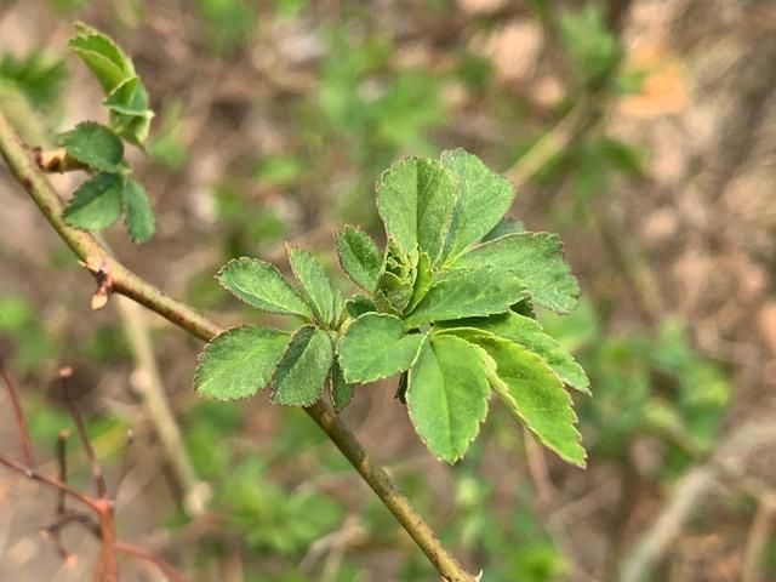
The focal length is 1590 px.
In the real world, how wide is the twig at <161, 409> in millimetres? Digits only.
6
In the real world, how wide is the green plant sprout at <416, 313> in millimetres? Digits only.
46
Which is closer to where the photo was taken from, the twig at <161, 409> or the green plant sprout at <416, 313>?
green plant sprout
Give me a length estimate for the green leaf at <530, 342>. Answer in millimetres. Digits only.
19
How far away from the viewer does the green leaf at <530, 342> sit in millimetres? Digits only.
191
